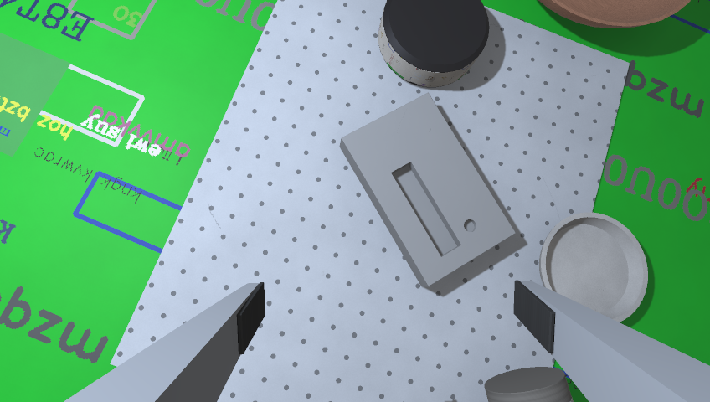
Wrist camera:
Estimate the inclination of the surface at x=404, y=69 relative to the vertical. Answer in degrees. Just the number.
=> 0
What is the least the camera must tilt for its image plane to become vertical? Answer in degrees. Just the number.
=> 78
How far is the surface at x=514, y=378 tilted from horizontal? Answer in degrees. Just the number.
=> 90
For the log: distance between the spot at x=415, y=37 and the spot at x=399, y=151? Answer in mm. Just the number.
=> 89
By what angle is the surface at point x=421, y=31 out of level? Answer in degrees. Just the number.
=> 0
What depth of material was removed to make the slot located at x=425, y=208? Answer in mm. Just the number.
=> 10
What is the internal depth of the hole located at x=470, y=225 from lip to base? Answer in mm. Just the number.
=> 5
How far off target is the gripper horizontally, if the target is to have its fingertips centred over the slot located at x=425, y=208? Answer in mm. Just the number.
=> 81
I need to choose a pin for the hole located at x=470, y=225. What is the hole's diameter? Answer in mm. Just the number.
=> 10
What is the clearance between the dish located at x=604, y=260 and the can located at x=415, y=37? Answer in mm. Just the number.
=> 140
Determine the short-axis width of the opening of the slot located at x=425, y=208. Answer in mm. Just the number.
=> 18
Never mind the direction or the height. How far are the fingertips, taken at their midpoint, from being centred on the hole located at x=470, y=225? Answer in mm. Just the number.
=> 99
